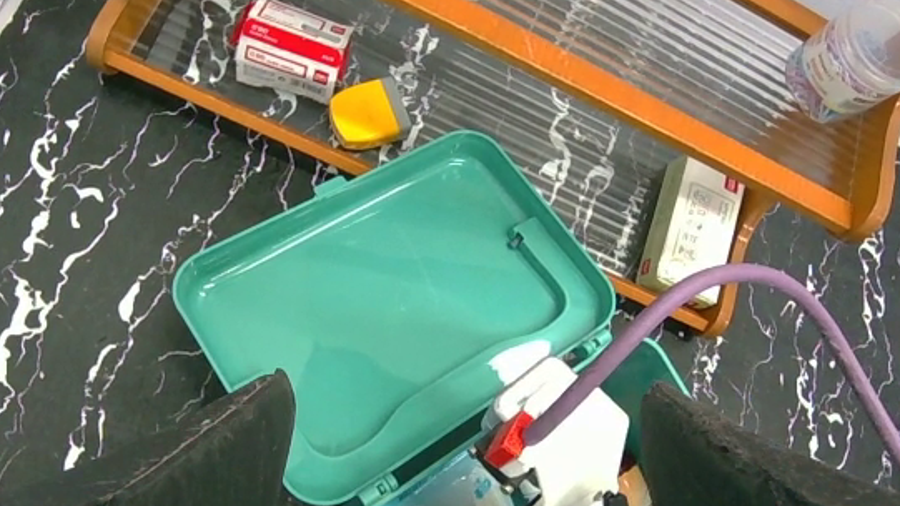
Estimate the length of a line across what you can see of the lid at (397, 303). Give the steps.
Actual size ≈ 15.7 cm
Opposite edges: (325, 185), (466, 415)
Apparent size = √((466 − 325)² + (415 − 185)²) = 270 px
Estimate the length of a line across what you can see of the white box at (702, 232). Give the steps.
Actual size ≈ 6.3 cm
Opposite edges: (654, 219), (732, 241)
Apparent size = √((732 − 654)² + (241 − 219)²) = 81 px
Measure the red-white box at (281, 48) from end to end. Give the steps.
Actual size ≈ 7.6 cm
Opposite edges: (235, 31), (342, 71)
Apparent size = √((342 − 235)² + (71 − 31)²) = 114 px
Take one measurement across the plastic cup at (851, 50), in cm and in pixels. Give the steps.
Actual size ≈ 5.6 cm
Opposite edges: (832, 19), (882, 100)
Apparent size = √((882 − 832)² + (100 − 19)²) = 95 px
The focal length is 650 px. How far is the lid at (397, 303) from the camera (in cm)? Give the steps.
Depth = focal length × actual size / apparent size = 650 × 15.7 / 270 = 37.8 cm
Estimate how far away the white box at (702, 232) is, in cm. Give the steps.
Depth = focal length × actual size / apparent size = 650 × 6.3 / 81 = 50.6 cm
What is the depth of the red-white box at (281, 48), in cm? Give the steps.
Depth = focal length × actual size / apparent size = 650 × 7.6 / 114 = 43.3 cm
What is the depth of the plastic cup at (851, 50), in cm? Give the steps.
Depth = focal length × actual size / apparent size = 650 × 5.6 / 95 = 38.3 cm
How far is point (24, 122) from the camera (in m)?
0.423
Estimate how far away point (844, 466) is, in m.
0.551
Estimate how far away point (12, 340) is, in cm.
39.4
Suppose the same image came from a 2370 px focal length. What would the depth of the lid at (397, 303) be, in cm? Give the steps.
Depth = focal length × actual size / apparent size = 2370 × 15.7 / 270 = 137.8 cm
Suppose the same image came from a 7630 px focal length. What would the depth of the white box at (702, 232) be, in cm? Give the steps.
Depth = focal length × actual size / apparent size = 7630 × 6.3 / 81 = 593.4 cm
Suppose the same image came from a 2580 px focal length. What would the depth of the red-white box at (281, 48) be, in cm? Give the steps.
Depth = focal length × actual size / apparent size = 2580 × 7.6 / 114 = 172.0 cm
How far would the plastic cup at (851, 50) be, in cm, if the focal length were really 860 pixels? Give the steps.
Depth = focal length × actual size / apparent size = 860 × 5.6 / 95 = 50.7 cm
